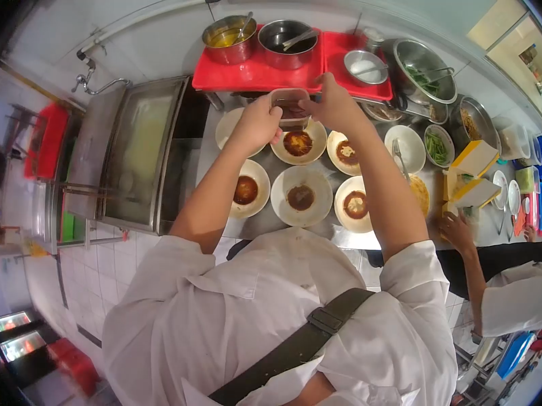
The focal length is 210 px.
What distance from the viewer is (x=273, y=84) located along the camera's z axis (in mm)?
479

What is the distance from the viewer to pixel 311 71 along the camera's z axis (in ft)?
1.462

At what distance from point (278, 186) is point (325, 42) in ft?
1.392

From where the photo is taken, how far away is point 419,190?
0.521m

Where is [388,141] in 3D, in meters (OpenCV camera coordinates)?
(0.364, -0.193, 0.555)

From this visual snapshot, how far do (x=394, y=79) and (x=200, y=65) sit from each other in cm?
50.8

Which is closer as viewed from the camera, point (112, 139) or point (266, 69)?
point (266, 69)

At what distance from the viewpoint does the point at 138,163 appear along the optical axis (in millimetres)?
637

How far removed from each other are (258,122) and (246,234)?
379mm

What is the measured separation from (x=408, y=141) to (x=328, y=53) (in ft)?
1.211

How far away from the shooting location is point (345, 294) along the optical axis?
0.242 meters

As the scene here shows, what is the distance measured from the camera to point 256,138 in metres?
0.339

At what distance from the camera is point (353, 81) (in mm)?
431

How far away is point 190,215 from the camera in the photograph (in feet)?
1.084

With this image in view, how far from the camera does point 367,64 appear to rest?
0.428 metres

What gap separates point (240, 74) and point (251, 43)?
10.2 cm

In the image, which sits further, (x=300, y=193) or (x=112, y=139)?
(x=112, y=139)

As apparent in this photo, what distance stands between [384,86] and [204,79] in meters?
0.454

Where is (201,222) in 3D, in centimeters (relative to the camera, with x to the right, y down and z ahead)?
(-11.7, 3.3, 33.9)

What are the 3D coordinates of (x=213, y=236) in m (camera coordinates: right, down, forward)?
(-0.107, 0.063, 0.373)
